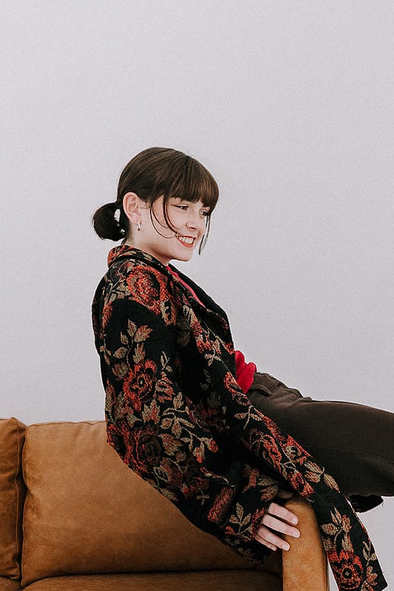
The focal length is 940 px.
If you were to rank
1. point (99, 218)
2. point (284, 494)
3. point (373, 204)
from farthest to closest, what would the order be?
point (373, 204) → point (99, 218) → point (284, 494)

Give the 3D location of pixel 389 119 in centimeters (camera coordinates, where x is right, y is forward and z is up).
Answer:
(59, 289, 54)

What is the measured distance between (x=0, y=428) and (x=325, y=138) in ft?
4.29

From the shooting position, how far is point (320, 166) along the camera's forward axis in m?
2.90

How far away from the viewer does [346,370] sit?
9.34 ft

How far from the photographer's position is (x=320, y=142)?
9.56 ft

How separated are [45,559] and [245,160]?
1.34 metres

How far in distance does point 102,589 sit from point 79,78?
1.64 meters

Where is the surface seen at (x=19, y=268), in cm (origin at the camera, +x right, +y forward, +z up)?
(-57, 304, 9)

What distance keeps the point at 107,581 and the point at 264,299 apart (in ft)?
3.35

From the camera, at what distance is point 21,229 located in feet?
9.99

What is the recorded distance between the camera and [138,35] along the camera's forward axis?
3041mm

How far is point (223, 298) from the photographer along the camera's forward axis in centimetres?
292

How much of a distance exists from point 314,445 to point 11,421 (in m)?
0.97

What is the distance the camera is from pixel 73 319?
2998 mm

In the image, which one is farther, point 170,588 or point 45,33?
point 45,33

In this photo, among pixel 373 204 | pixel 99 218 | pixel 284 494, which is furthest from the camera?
pixel 373 204

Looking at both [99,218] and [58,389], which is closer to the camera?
[99,218]

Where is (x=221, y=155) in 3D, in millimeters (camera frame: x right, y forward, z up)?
(79, 2959, 438)

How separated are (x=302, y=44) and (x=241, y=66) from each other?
20cm

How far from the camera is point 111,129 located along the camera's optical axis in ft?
9.93

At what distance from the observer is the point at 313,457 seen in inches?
78.0

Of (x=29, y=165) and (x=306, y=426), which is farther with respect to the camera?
(x=29, y=165)
